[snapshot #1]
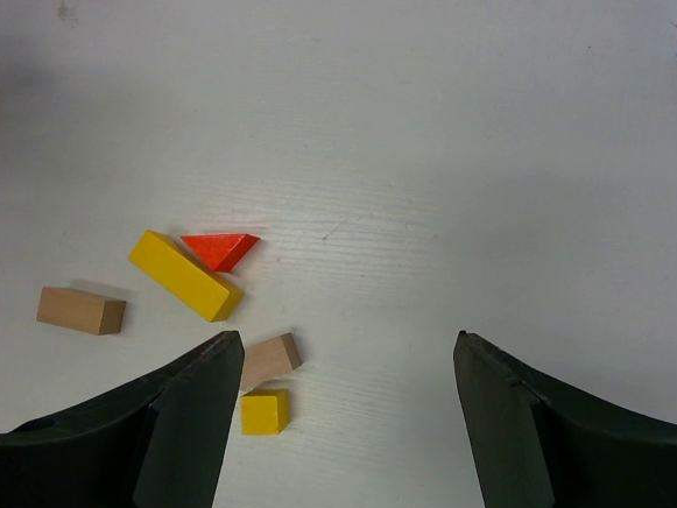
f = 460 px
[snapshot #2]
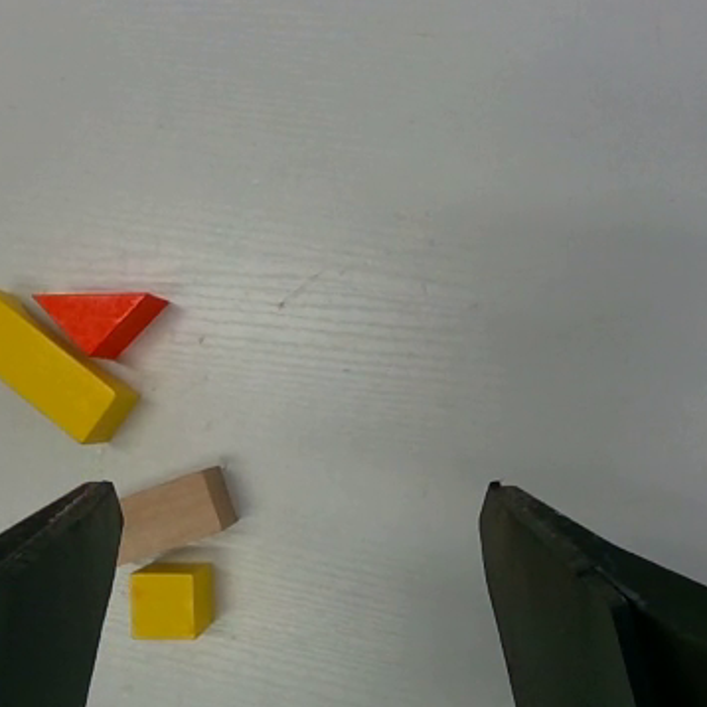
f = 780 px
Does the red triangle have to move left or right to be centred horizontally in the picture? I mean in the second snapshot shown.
right
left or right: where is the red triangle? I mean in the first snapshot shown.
left
